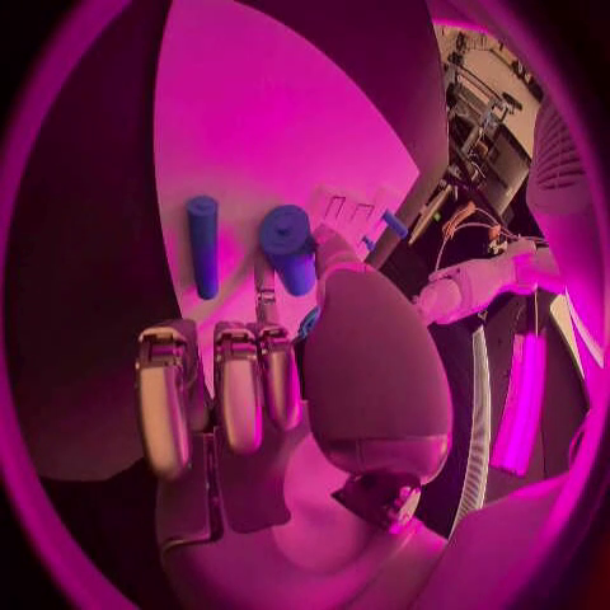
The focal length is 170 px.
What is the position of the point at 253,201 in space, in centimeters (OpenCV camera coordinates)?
(-2.9, -5.0, 9.4)

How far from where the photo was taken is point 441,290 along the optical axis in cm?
32.1

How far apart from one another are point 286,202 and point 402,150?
0.173 metres

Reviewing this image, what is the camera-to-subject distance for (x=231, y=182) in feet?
0.251

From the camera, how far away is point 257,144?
7.1 cm

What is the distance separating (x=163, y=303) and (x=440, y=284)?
0.483m

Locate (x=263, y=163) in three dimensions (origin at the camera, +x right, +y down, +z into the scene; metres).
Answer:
(-0.021, -0.062, 0.081)

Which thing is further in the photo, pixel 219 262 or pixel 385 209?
pixel 385 209

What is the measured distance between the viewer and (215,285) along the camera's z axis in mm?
92

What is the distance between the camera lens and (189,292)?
101mm

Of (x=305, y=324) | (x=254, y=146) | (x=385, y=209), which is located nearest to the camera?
(x=254, y=146)

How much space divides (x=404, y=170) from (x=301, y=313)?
26.2 cm

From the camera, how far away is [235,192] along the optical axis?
0.269 ft

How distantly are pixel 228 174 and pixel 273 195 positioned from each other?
0.115 feet

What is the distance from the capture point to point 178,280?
0.290ft

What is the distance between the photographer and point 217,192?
0.245 ft

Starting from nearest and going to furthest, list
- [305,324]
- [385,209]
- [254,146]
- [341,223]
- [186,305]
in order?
[254,146] → [186,305] → [341,223] → [385,209] → [305,324]

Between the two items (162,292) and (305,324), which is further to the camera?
(305,324)

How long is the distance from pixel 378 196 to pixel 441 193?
5.481 ft

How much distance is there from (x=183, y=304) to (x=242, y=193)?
7.2 cm

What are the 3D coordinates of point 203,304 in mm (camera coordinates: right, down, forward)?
(-74, 0, 118)

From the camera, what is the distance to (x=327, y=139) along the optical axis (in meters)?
0.094
